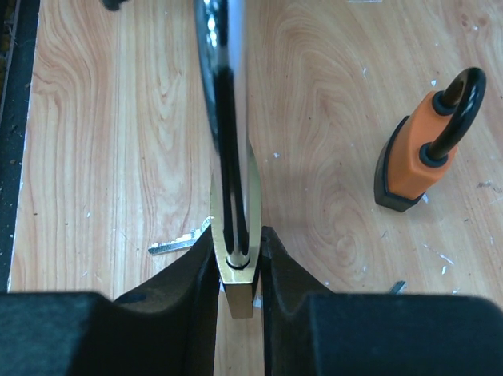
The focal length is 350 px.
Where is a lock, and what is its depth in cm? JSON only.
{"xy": [421, 147], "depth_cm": 13.9}
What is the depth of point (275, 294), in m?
0.076
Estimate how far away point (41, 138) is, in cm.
19.2
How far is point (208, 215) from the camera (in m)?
0.175
